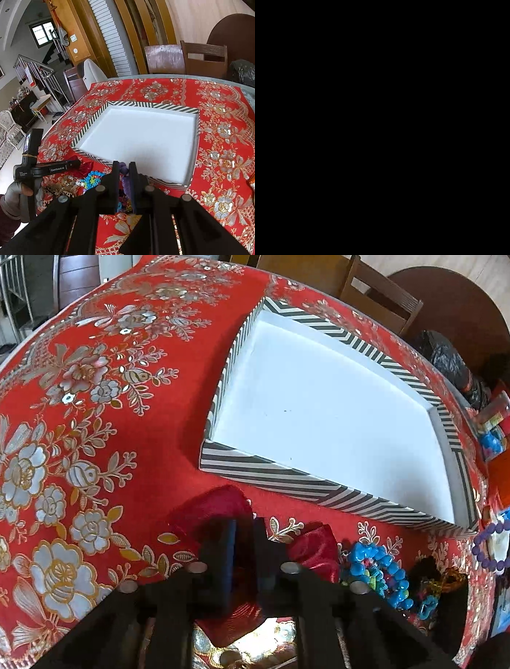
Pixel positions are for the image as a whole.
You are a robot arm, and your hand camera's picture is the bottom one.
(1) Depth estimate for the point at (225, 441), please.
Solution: About 6.0 in.
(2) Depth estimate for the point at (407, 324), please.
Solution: About 27.4 in.
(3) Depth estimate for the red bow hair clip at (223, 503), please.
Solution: About 5.0 in.
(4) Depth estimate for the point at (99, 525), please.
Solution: About 4.1 in.
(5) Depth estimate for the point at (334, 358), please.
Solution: About 10.0 in.
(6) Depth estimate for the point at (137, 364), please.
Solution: About 6.6 in.
